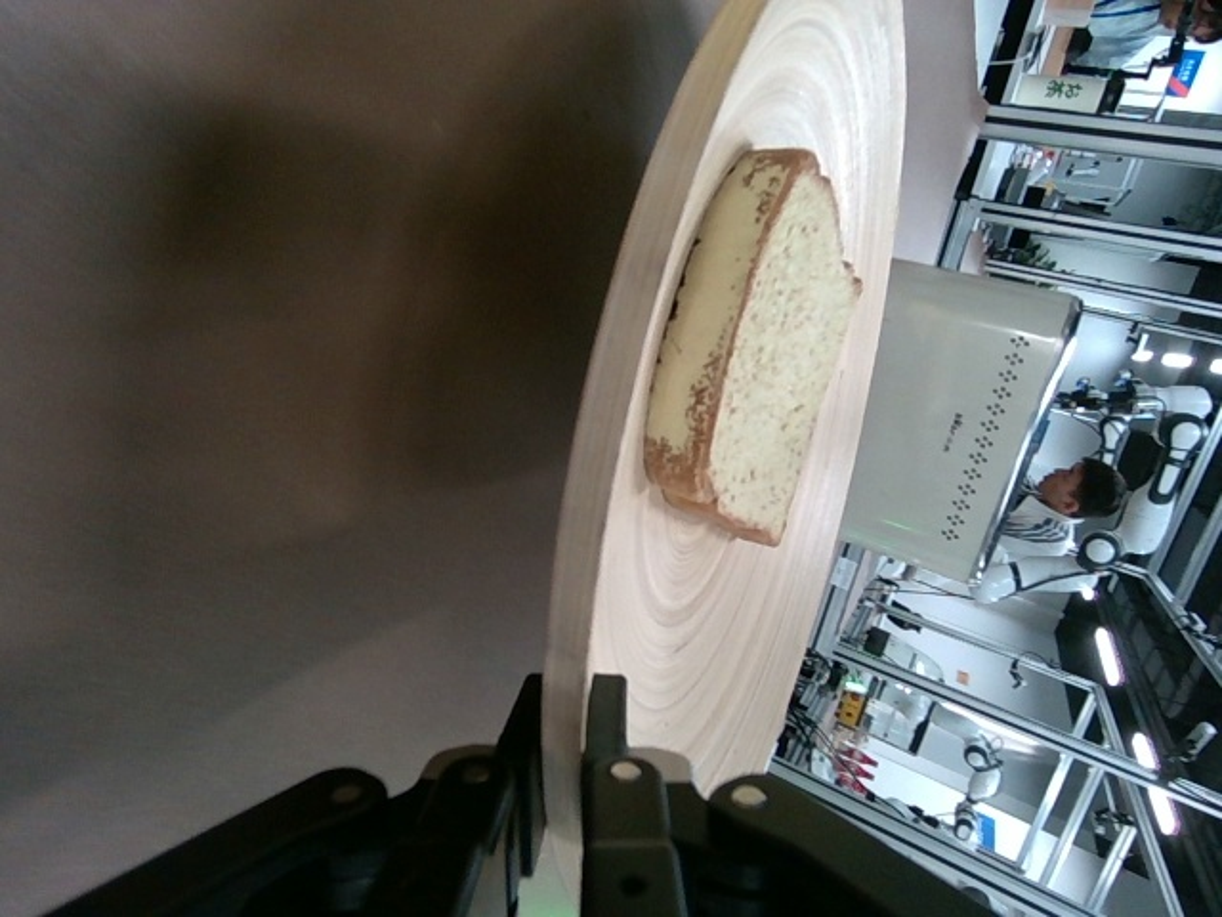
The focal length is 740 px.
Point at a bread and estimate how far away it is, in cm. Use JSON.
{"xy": [766, 297], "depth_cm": 16.4}
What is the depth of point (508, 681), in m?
0.286
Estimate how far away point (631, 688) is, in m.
0.191
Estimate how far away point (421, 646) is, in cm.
22.4
